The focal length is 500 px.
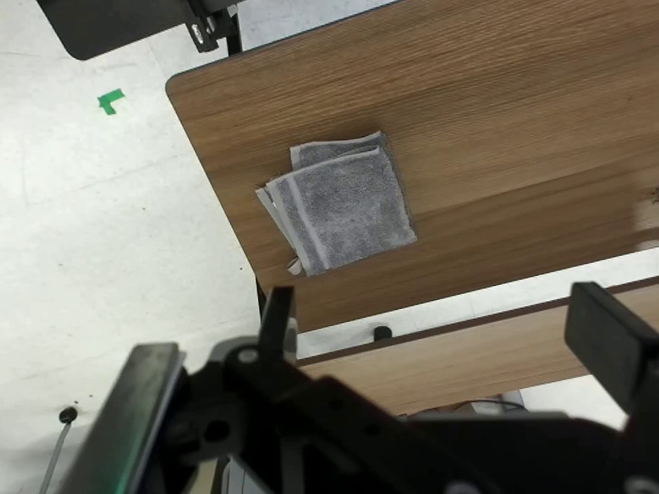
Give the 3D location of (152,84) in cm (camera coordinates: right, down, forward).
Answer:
(-45.8, -42.2, 132.7)

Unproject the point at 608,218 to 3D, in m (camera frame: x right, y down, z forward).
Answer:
(0.405, -0.041, 0.714)

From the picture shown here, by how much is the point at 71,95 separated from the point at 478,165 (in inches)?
44.73

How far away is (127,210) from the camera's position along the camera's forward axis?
1528 mm

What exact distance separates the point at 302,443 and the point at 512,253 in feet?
2.354

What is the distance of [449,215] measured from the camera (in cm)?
72.1

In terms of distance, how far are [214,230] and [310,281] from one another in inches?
32.88

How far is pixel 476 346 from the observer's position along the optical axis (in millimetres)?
625

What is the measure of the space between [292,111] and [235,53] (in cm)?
10.3

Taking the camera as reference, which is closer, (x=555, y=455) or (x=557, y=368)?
(x=555, y=455)

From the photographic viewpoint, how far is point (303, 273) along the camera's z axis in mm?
781

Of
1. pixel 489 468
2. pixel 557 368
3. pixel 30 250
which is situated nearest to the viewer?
pixel 489 468

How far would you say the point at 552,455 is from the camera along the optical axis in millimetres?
85

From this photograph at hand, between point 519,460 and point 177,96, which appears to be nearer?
point 519,460

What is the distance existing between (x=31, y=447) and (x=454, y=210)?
7.170 feet

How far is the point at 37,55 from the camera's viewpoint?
1293 millimetres

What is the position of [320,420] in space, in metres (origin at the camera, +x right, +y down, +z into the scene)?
(-0.001, 0.030, 0.086)

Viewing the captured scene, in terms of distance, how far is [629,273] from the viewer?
1.491 meters

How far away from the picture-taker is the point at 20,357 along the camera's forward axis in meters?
1.857

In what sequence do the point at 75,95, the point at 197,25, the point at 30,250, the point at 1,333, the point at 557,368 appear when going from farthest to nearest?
the point at 1,333, the point at 30,250, the point at 75,95, the point at 557,368, the point at 197,25

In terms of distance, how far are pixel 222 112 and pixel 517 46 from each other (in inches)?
14.75

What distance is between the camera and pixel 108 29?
0.578 m

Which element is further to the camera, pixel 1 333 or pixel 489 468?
pixel 1 333
